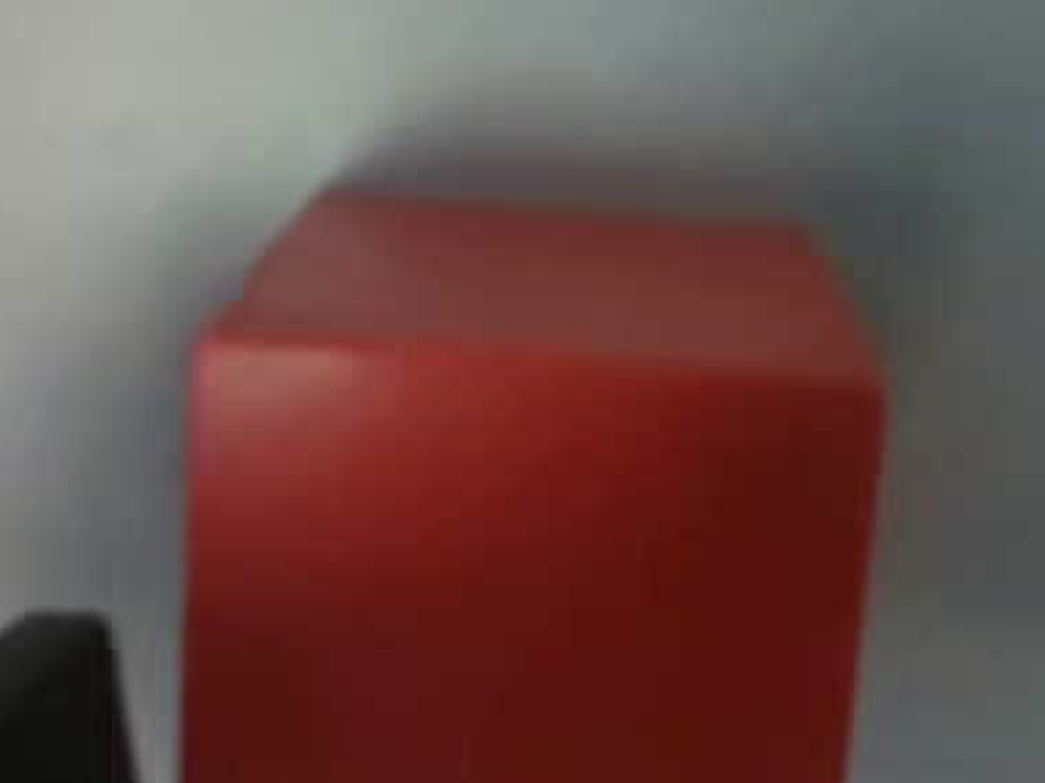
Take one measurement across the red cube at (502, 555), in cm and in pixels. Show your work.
Physical size ≈ 4.0 cm
Opposite edges: (189, 549), (868, 563)
Apparent size = √((868 - 189)² + (563 - 549)²) = 679 px
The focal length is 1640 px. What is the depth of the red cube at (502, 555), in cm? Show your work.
Distance = focal length × physical size / apparent size = 1640 × 4.0 / 679 = 9.7 cm
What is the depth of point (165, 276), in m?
0.129
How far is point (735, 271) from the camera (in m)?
0.116
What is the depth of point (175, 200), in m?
0.127
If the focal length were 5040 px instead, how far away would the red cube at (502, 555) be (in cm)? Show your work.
Distance = focal length × physical size / apparent size = 5040 × 4.0 / 679 = 29.7 cm
